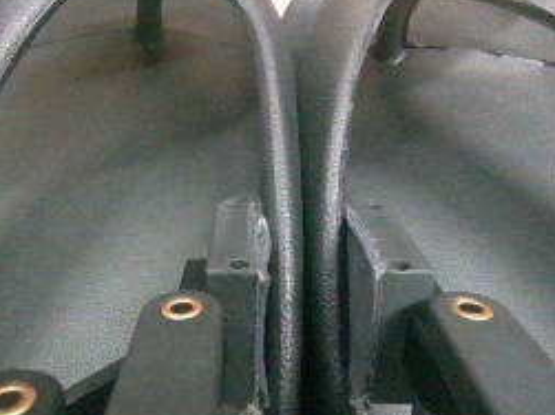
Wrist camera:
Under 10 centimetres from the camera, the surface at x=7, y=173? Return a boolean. false
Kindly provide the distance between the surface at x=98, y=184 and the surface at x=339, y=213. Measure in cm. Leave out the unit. 8.6
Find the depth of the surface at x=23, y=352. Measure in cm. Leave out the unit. 10.8
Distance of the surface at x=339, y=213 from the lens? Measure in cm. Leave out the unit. 9.5
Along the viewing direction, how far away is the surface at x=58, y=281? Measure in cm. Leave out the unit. 12.2
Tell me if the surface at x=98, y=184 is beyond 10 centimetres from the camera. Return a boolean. true
